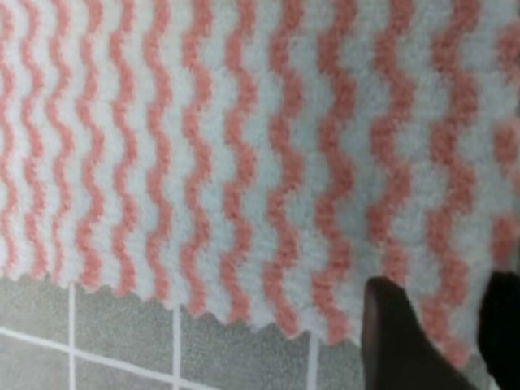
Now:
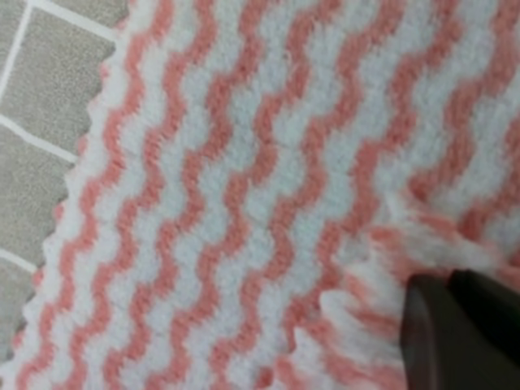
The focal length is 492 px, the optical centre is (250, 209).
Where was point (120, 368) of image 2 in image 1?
[33, 171]
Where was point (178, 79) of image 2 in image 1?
out of view
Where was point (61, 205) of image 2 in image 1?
out of view
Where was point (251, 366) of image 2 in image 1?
[105, 109]
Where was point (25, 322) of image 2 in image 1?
out of view
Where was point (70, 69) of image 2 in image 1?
out of view
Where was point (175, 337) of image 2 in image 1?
[55, 121]
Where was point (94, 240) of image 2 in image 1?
out of view
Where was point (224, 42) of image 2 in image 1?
out of view
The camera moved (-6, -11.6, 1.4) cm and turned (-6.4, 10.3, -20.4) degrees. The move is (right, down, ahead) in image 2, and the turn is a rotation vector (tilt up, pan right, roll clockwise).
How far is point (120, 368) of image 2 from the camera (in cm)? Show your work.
Match in image 1: (33, 171)
Lens distortion: small
Corrected for the turn = (33, 171) rotated by (6.4, -10.3, 20.4) degrees = (-46, 9)
Parallax in y = 9 − 368 = -359 px
Pixels from centre = 9 − 209 = -200 px
Depth = (focal length × move down − pixels from centre × move ahead) ÷ parallax = (492 × (-11.6) − (-200) × 1.4) ÷ (-359) = (-5707.2 − (-280)) ÷ (-359) = -5427.2 ÷ (-359) = 15.1 cm
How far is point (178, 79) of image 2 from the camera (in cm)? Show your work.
Match in image 1: out of view, so can't triangulate
Estimated depth ≈ 13.9 cm
